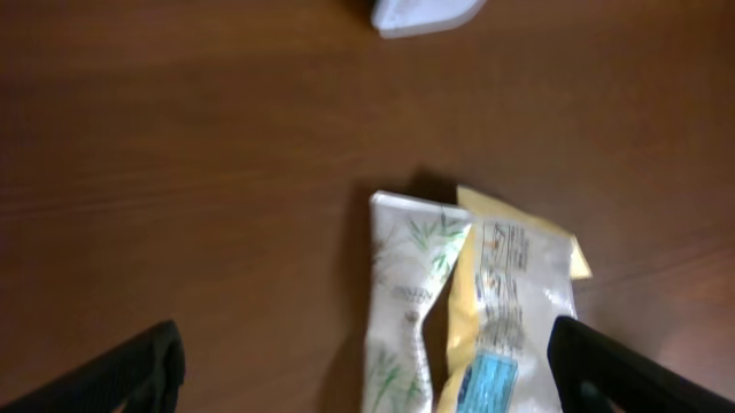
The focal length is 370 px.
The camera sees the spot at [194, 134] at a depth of 10.4 inches.
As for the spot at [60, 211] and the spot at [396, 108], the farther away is the spot at [396, 108].
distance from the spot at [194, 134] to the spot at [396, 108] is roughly 6.1 inches
